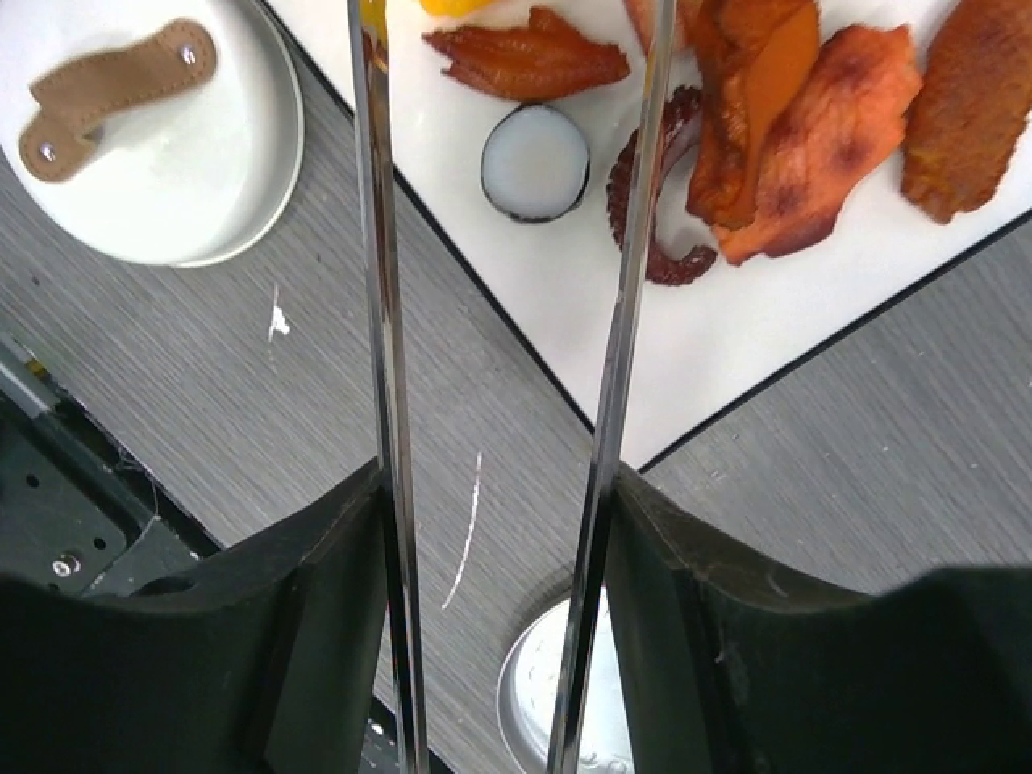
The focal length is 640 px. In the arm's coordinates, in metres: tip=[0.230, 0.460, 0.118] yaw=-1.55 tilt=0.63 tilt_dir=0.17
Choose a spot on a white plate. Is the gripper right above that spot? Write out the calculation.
White plate: pixel (718, 334)
Going straight down, the gripper lands at: (531, 374)
Gap right in the image ~ 0.065 m
Gap up in the image ~ 0.020 m
Image right, in the arm's axes = (cos(yaw), sin(yaw)) = (cos(-1.55), sin(-1.55)) = (0.021, -1.000)
Image up, in the arm's axes = (-sin(yaw), cos(yaw)) = (1.000, 0.021)
Move = gap right * image right + gap up * image up = 0.065 * (0.021, -1.000) + 0.020 * (1.000, 0.021) = (0.021, -0.065) m
Target = tip + move = (0.230, 0.460) + (0.021, -0.065) = (0.251, 0.395) m
Distance to move = sqrt(0.021**2 + (-0.065)**2) = 0.068 m
Lined up (within 0.02 m)? 0.068 >= 0.02, so no
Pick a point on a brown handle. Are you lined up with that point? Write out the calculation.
Brown handle: pixel (102, 84)
Going straight down, the gripper lands at: (531, 374)
Gap right in the image ~ -0.130 m
Gap up in the image ~ 0.099 m
Image right, in the arm's axes = (cos(yaw), sin(yaw)) = (cos(-1.55), sin(-1.55)) = (0.021, -1.000)
Image up, in the arm's axes = (-sin(yaw), cos(yaw)) = (1.000, 0.021)
Move = gap right * image right + gap up * image up = -0.130 * (0.021, -1.000) + 0.099 * (1.000, 0.021) = (0.096, 0.132) m
Target = tip + move = (0.230, 0.460) + (0.096, 0.132) = (0.326, 0.592) m
Distance to move = sqrt(0.096**2 + 0.132**2) = 0.163 m
Lined up (within 0.02 m)? 0.163 >= 0.02, so no
